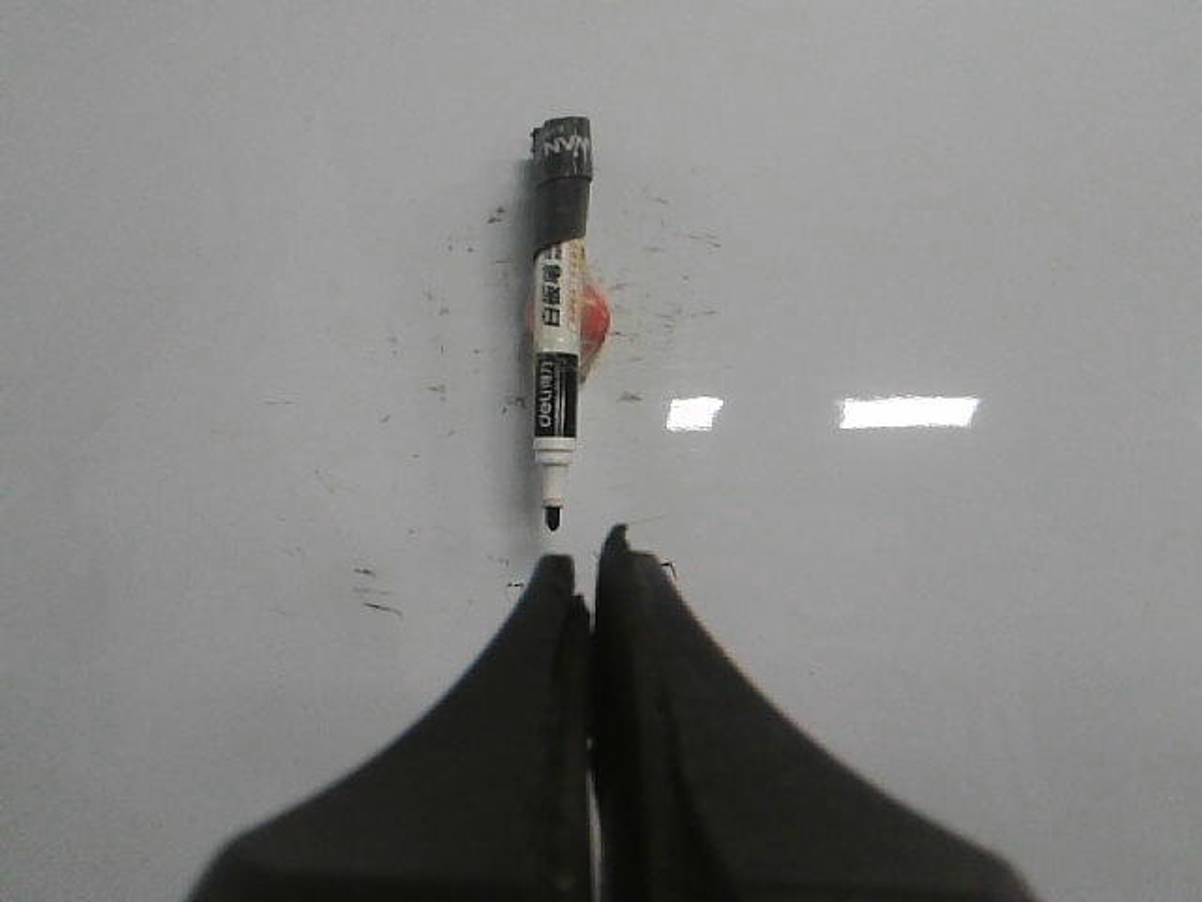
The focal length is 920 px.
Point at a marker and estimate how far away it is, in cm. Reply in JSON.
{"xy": [560, 141], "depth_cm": 30.6}
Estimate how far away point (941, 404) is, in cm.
33.5
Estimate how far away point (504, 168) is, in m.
0.336
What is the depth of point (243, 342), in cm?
33.3
